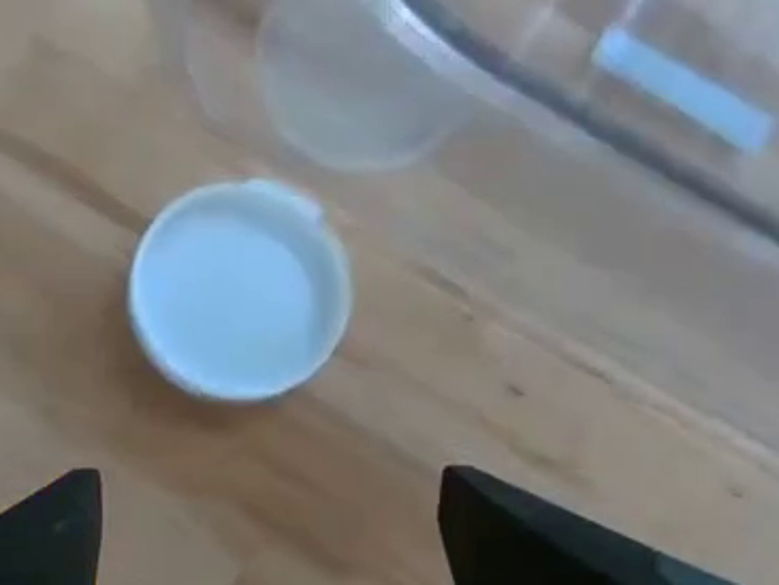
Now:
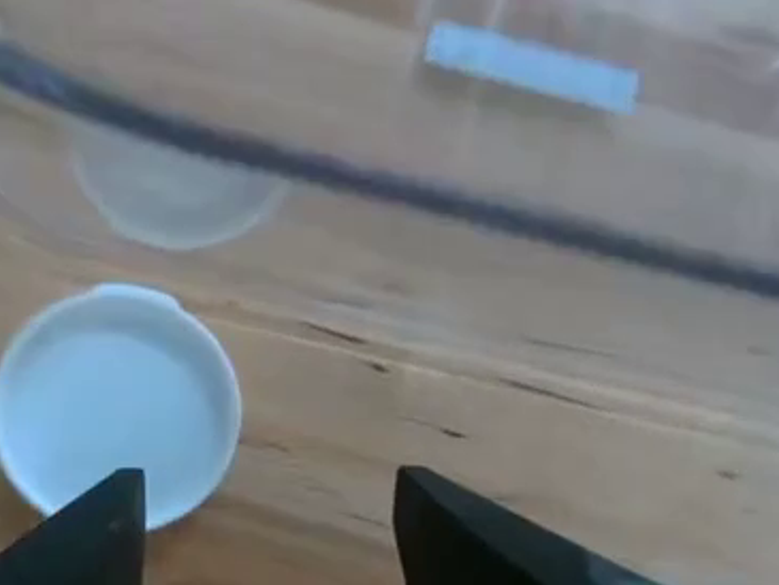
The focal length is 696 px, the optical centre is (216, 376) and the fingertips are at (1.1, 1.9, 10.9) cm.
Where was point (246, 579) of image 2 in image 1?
[305, 466]
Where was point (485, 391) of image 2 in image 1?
[553, 363]
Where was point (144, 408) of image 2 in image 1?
[260, 298]
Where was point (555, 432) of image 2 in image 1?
[603, 415]
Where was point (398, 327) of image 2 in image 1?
[496, 287]
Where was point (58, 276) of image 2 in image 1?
[219, 161]
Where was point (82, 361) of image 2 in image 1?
[220, 243]
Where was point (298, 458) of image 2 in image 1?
[374, 375]
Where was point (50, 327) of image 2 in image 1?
[201, 205]
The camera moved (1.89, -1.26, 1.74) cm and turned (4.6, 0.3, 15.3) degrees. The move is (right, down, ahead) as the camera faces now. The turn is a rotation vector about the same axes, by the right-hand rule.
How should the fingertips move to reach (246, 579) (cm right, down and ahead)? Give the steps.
In image 1: (305, 466)
Lens distortion: small
Corrected for the turn = (305, 466) rotated by (-4.6, -0.3, -15.3) degrees = (331, 496)
Disparity in x = 331 - 246 = 85 px
Pixels from centre = 331 - 216 = 115 px
Depth = (focal length * move right - pixels from centre * move ahead) / disparity = (696 * 1.89 - 115 * 1.74) / 85 = (1315.44 - 200.1) / 85 = 1115.34 / 85 = 13.1 cm
Right of the camera = (x - centre x) * depth / focal length = (246 - 216) * 13.1 / 696 = 0.6 cm
Down from the camera = (y - centre y) * depth / focal length = (579 - 376) * 13.1 / 696 = 3.8 cm
Offset = (right, down, depth) - fingertips = (0.6, 3.8, 13.1) - (1.1, 1.9, 10.9) = (-0.5, 1.9, 2.2) cm
Would the fingertips close on that exact spot? no
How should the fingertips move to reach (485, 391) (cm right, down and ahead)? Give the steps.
In image 1: (553, 363)
Lens distortion: small
Corrected for the turn = (553, 363) rotated by (-4.6, -0.3, -15.3) degrees = (540, 331)
Disparity in y = 331 - 391 = -60 px
Pixels from centre = 331 - 376 = -45 px
Depth = (focal length * move down - pixels from centre * move ahead) / disparity = (696 * (-1.26) - (-45) * 1.74) / (-60) = (-876.96 - (-78.3)) / (-60) = -798.66 / (-60) = 13.3 cm
Right of the camera = (x - centre x) * depth / focal length = (485 - 216) * 13.3 / 696 = 5.1 cm
Down from the camera = (y - centre y) * depth / focal length = (391 - 376) * 13.3 / 696 = 0.3 cm
Offset = (right, down, depth) - fingertips = (5.1, 0.3, 13.3) - (1.1, 1.9, 10.9) = (4.0, -1.6, 2.4) cm
Would the fingertips close on that exact spot? no
